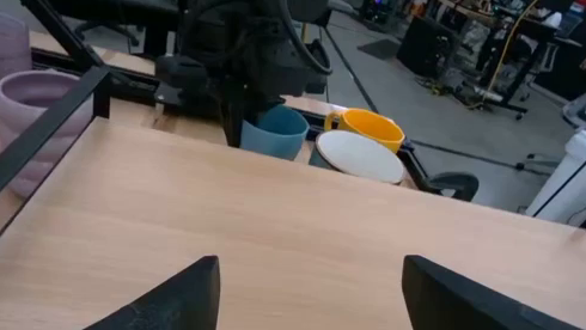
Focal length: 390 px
Lateral shift needed to align the end effector with the light blue mug at pixel (273,139)? 1.7 cm to the left
how far in front of the tool tip is the light blue mug at pixel (273,139), along the approach approximately 31.3 cm
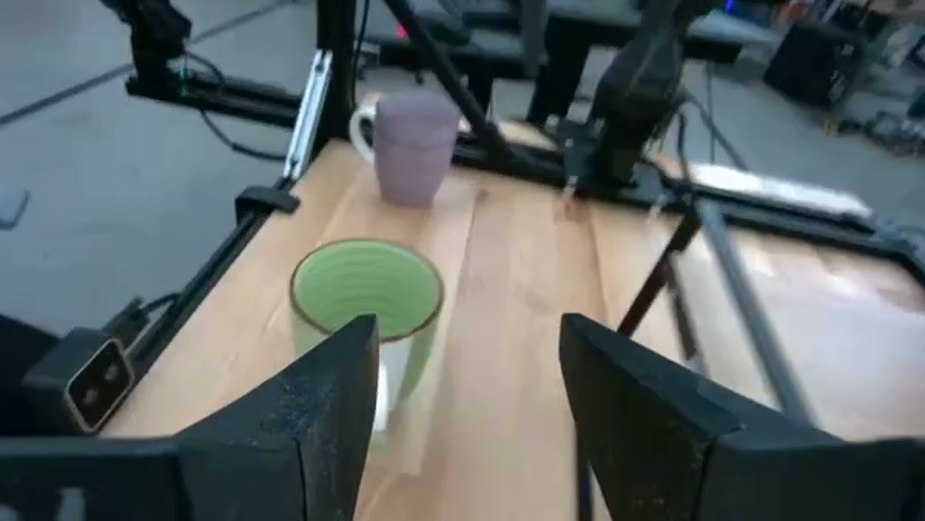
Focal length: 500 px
Lateral shift needed to align the end effector with the mug at pixel (417,117)? 2.2 cm to the left
how far in front of the tool tip is the mug at pixel (417,117), along the approach approximately 41.2 cm
